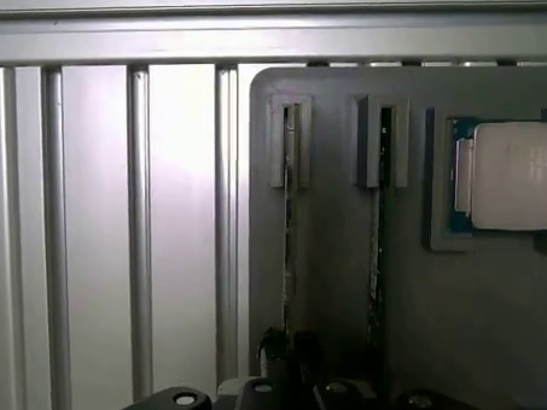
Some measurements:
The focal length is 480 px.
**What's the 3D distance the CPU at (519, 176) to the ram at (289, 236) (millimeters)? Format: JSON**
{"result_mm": 92}

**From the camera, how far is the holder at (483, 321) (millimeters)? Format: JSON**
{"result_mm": 206}

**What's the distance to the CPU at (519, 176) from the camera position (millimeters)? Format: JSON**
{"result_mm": 189}

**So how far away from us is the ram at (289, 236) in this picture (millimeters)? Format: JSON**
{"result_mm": 192}

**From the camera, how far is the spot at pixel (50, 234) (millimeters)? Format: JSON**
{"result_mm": 213}

